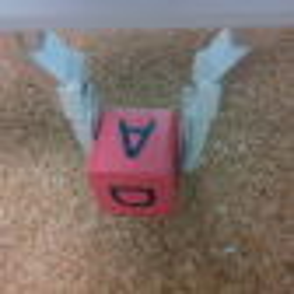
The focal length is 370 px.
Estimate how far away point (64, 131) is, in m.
0.212
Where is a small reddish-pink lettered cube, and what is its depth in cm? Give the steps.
Location: (131, 169)
Edges: (133, 110), (133, 211)
Size in pixels = 211 - 110 = 101 px
Actual size ≈ 4.5 cm
Depth = focal length × actual size / size in pixels = 370 × 4.5 / 101 = 16.5 cm
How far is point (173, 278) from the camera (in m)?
0.152
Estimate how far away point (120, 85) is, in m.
0.233
